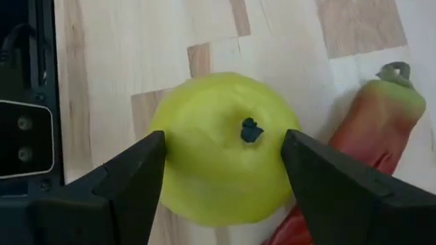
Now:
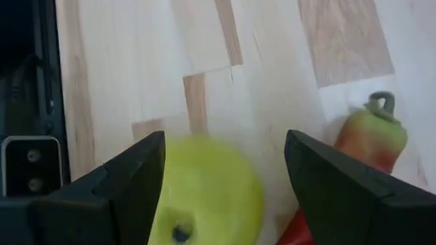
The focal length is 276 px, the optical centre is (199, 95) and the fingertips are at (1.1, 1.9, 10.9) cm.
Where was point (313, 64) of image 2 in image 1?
[323, 35]
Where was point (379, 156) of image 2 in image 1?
[396, 123]
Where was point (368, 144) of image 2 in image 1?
[385, 109]
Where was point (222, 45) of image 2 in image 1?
[228, 14]
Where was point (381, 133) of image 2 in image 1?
[400, 98]
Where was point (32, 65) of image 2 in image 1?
[25, 35]
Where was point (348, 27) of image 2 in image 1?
out of view
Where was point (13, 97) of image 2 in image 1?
[2, 60]
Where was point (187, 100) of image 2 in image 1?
[191, 71]
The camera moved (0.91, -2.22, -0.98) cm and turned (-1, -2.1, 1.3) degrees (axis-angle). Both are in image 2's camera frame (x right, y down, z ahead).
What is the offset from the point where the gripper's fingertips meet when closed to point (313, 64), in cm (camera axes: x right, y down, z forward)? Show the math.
Same point in image 1: (323, 35)
Lens distortion: small
Without the rotation = (323, 35) rotated by (1, 2.1, -1.3) degrees = (334, 26)
Parallax in y = 26 − 64 = -38 px
Pixels from centre = 26 − 95 = -69 px
Depth = (focal length × move down − pixels from centre × move ahead) ÷ parallax = (276 × (-2.22) − (-69) × (-0.98)) ÷ (-38) = (-612.72 − 67.62) ÷ (-38) = -680.34 ÷ (-38) = 17.9 cm
Right of the camera = (x − centre x) × depth ÷ focal length = (313 − 199) × 17.9 ÷ 276 = 7.4 cm
Down from the camera = (y − centre y) × depth ÷ focal length = (64 − 95) × 17.9 ÷ 276 = -2.0 cm
Offset = (right, down, depth) − fingertips = (7.4, -2.0, 17.9) − (1.1, 1.9, 10.9) = (6.3, -3.9, 7.0) cm
Would closing now pinch that exact spot? no
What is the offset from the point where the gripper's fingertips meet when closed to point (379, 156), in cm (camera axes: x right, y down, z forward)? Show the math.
Same point in image 1: (396, 123)
Lens distortion: small
Without the rotation = (396, 123) rotated by (1, 2.1, -1.3) degrees = (412, 114)
Parallax in y = 114 − 156 = -42 px
Pixels from centre = 114 − 95 = 19 px
Depth = (focal length × move down − pixels from centre × move ahead) ÷ parallax = (276 × (-2.22) − 19 × (-0.98)) ÷ (-42) = (-612.72 − (-18.62)) ÷ (-42) = -594.1 ÷ (-42) = 14.1 cm
Right of the camera = (x − centre x) × depth ÷ focal length = (379 − 199) × 14.1 ÷ 276 = 9.2 cm
Down from the camera = (y − centre y) × depth ÷ focal length = (156 − 95) × 14.1 ÷ 276 = 3.1 cm
Offset = (right, down, depth) − fingertips = (9.2, 3.1, 14.1) − (1.1, 1.9, 10.9) = (8.1, 1.2, 3.2) cm
Would closing now pinch that exact spot? no
